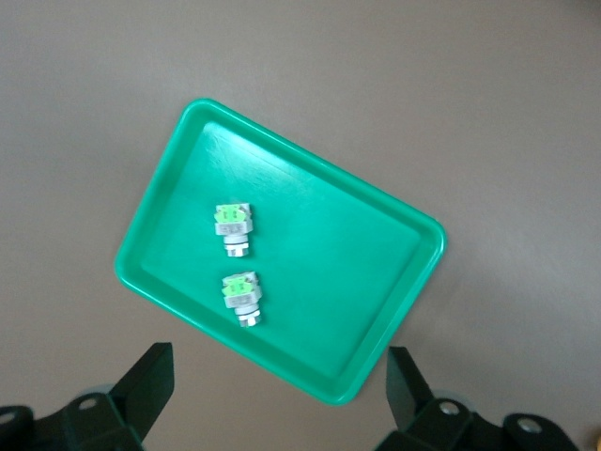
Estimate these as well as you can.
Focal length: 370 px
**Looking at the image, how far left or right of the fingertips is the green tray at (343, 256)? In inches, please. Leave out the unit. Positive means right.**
2.3

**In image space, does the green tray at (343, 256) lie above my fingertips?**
yes

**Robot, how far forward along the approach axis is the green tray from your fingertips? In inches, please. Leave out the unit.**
10.9

